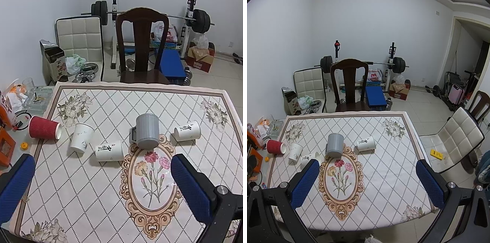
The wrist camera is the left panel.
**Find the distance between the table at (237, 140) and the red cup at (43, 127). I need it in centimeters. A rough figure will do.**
roughly 81 cm

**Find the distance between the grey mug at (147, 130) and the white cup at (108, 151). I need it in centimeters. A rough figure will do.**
roughly 14 cm

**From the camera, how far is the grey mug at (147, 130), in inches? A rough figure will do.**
roughly 21 in

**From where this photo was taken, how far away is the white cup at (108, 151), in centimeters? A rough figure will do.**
roughly 51 cm

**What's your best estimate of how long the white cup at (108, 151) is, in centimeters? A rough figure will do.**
roughly 9 cm

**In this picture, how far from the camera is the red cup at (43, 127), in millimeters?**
roughly 570 mm

